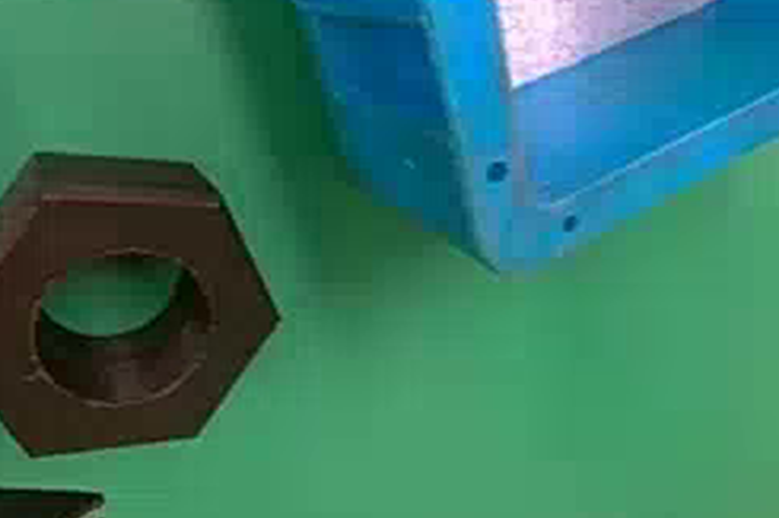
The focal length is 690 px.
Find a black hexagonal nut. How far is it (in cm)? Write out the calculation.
Pixel: (103, 227)
Endpoints: (12, 432), (201, 177)
Apparent size = sqrt((201 - 12)^2 + (432 - 177)^2) = 317 px
Actual size ≈ 9.4 cm
Depth = focal length * actual size / apparent size = 690 * 9.4 / 317 = 20.5 cm
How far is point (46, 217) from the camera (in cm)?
18.9
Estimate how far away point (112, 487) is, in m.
0.276
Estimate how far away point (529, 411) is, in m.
0.385
